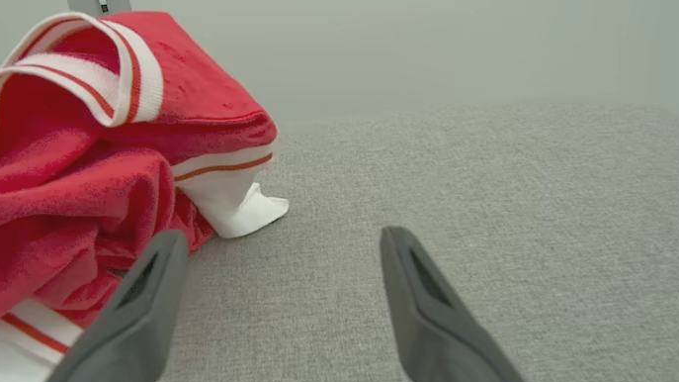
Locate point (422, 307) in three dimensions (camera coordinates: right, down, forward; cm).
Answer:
(1.4, 2.0, 8.8)

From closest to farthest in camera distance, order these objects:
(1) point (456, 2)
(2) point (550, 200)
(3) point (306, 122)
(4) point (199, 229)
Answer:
(4) point (199, 229) → (2) point (550, 200) → (3) point (306, 122) → (1) point (456, 2)

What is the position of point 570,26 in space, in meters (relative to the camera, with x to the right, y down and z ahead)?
(0.318, -0.228, 0.731)

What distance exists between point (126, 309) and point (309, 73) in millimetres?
654

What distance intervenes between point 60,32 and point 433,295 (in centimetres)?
17.4

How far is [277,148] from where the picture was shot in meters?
0.365

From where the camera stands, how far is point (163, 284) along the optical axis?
0.090m

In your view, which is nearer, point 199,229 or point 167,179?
point 167,179

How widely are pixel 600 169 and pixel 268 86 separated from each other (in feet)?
1.570

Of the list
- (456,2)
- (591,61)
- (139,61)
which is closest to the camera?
(139,61)

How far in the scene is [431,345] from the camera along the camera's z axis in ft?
0.278

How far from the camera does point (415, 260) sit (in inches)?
3.90

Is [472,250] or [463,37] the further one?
[463,37]

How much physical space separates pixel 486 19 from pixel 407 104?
0.500ft

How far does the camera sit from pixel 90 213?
0.526 feet

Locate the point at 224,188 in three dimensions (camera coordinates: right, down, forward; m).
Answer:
(-0.055, -0.001, 0.231)

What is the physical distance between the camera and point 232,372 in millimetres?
196

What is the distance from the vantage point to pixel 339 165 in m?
0.341

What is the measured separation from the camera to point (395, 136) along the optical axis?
1.255 feet

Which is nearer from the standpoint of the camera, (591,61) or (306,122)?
(306,122)

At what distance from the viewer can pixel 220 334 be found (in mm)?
212

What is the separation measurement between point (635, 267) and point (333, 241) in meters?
0.145

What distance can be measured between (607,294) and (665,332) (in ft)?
0.085
